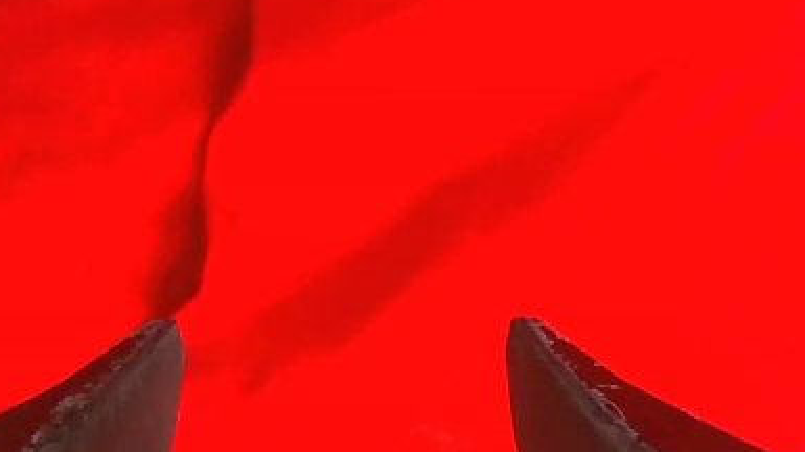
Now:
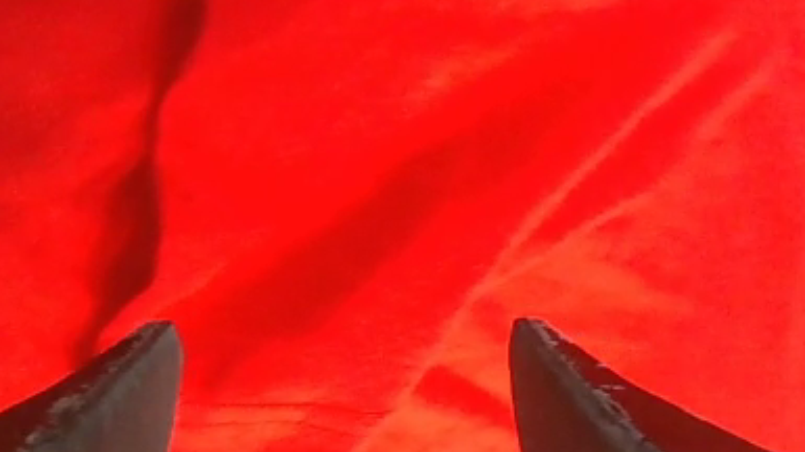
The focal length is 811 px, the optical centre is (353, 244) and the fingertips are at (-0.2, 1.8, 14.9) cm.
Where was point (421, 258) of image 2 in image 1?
[451, 278]
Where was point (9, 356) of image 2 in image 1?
[70, 356]
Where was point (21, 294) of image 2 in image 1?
[84, 298]
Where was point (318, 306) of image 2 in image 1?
[351, 321]
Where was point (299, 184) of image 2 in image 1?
[335, 208]
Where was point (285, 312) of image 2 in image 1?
[319, 325]
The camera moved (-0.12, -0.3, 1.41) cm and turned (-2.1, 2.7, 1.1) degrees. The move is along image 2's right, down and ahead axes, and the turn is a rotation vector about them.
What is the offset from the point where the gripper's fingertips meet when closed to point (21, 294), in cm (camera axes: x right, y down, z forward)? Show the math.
In image 1: (84, 298)
Lens distortion: small
Without the rotation = (84, 298) rotated by (2.1, -2.7, -1.1) degrees = (42, 274)
Parallax in x = 42 - 21 = 21 px
Pixels from centre = 42 - 353 = -311 px
Depth = (focal length × move right - pixels from centre × move ahead) / parallax = (811 × (-0.12) - (-311) × 1.41) / 21 = (-97.32 - (-438.51)) / 21 = 341.19 / 21 = 16.2 cm
Right of the camera = (x - centre x) × depth / focal length = (21 - 353) × 16.2 / 811 = -6.6 cm
Down from the camera = (y - centre y) × depth / focal length = (294 - 244) × 16.2 / 811 = 1.0 cm
Offset = (right, down, depth) - fingertips = (-6.6, 1.0, 16.2) - (-0.2, 1.8, 14.9) = (-6.4, -0.8, 1.3) cm
Between the fingers? no
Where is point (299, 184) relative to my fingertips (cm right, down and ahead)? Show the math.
In image 1: (335, 208)
Lens distortion: small
Without the rotation = (335, 208) rotated by (2.1, -2.7, -1.1) degrees = (296, 179)
Parallax in y = 179 - 184 = -5 px, too small to triangulate
Depth by eye ≈ 18.8 cm
Right of the camera = (x - centre x) × depth / focal length = (299 - 353) × 18.8 / 811 = -1.3 cm
Down from the camera = (y - centre y) × depth / focal length = (184 - 244) × 18.8 / 811 = -1.4 cm
Offset = (right, down, depth) - fingertips = (-1.3, -1.4, 18.8) - (-0.2, 1.8, 14.9) = (-1.1, -3.2, 3.9) cm
Between the fingers? no
